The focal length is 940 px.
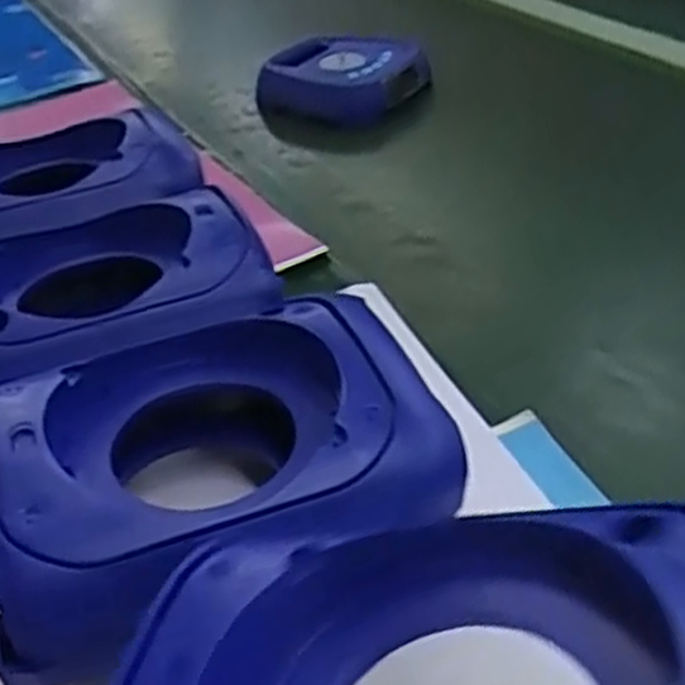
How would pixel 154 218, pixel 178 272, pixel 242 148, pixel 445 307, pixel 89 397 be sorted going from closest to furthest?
pixel 89 397
pixel 178 272
pixel 154 218
pixel 445 307
pixel 242 148

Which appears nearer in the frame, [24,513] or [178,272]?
[24,513]

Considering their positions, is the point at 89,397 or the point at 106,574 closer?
the point at 106,574

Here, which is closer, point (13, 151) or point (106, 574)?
point (106, 574)

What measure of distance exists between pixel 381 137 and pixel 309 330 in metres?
0.590

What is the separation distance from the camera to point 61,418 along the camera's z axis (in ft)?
1.535

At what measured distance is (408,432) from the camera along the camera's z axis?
1.460 feet

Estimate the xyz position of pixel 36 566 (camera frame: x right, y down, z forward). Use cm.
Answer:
(-13.0, 9.5, 39.3)

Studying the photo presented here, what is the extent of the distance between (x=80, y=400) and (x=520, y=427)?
26.6 cm

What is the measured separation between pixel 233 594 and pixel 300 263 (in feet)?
1.570

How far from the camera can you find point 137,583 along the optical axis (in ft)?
1.288

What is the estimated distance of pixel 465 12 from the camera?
45.54 inches

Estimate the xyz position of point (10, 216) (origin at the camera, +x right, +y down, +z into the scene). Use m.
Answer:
(-0.237, -0.090, 0.670)

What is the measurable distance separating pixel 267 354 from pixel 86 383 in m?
0.097

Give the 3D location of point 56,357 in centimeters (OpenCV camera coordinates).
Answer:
(-15.7, 0.8, 51.2)

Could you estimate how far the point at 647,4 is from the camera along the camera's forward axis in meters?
1.678

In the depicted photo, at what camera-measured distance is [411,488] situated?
0.437 metres

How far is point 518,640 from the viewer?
0.416 metres

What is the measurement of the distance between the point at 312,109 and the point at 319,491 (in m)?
0.722

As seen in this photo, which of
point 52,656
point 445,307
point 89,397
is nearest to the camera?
point 52,656

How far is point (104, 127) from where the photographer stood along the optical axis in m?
0.792

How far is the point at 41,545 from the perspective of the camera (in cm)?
39.8

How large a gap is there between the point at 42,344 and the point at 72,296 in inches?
5.05
